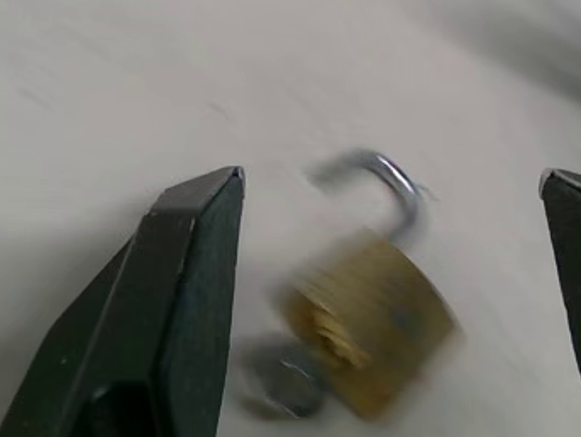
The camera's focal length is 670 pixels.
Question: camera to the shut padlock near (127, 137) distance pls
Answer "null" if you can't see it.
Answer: null

Question: Where in the image can you see the small gold-coloured brass padlock? Answer "null" if you can't see it.
Answer: (368, 319)

